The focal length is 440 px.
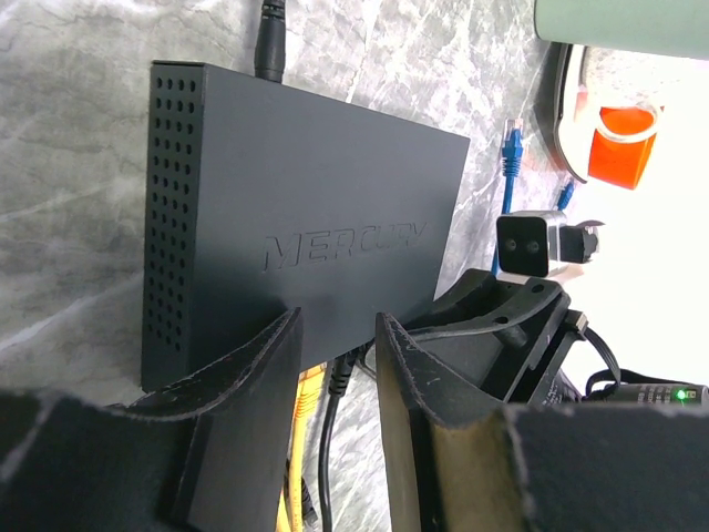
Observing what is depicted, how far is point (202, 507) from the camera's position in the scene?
0.208 feet

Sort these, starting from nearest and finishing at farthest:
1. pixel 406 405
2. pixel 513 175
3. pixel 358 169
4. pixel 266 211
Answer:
pixel 406 405, pixel 266 211, pixel 358 169, pixel 513 175

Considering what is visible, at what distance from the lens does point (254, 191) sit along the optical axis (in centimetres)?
12.2

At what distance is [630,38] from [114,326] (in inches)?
13.57

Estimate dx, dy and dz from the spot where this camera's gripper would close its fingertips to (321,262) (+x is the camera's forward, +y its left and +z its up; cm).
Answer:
(0.6, 0.5, 2.0)

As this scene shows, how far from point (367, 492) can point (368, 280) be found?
0.213 metres

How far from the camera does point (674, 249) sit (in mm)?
622

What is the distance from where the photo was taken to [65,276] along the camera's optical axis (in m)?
0.112

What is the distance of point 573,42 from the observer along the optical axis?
1.051ft

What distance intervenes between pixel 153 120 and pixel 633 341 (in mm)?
721

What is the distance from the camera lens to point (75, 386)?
12.3cm

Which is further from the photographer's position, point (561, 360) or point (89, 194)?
point (561, 360)

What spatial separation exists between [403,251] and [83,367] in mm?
133

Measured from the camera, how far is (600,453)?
31 mm

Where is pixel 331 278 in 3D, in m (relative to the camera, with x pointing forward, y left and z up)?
(0.163, 0.008, -0.004)

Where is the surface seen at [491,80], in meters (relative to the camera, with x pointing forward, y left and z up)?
(0.285, -0.092, 0.125)

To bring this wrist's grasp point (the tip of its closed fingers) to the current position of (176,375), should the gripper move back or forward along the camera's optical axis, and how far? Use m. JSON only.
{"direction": "back", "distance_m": 0.025}

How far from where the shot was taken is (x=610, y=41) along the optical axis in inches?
11.68

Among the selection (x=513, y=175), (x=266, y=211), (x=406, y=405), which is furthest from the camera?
(x=513, y=175)

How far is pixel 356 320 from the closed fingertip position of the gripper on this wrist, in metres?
0.038

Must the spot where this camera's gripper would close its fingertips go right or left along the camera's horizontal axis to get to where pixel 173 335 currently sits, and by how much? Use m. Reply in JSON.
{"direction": "left", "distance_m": 0.045}

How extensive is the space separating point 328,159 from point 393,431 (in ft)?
0.291

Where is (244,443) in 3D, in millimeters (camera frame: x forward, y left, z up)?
(80, 20, -32)

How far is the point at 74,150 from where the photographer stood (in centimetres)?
10.5

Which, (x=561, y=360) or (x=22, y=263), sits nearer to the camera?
(x=22, y=263)

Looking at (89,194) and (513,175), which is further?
(513,175)

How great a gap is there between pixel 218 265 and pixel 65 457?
0.086 m
